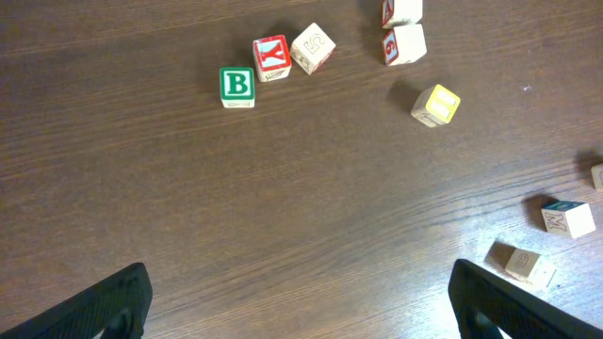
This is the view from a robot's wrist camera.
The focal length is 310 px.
### Viewed upside down, would the blue-faced cube at <566, 215> look lower in the photo than the red-lettered pale wooden cube at <405, 47>?
1: yes 2: no
2

### If the gripper ignored the item closer to the image's top edge, which of the red-lettered pale wooden cube at <405, 47> or the blue-faced cube at <566, 215> would it pick?
1: the red-lettered pale wooden cube 2: the blue-faced cube
2

### Someone behind the camera is looking at the blue-faced cube at <566, 215>. Which way should they turn their head to see the red-lettered pale wooden cube at <405, 47>, left or right?
1: right 2: left
2

### Suppose the picture is rotated 270 degrees counterclockwise. Is the blue-faced cube at <566, 215> then in the top or bottom half?
1: top 2: bottom
2

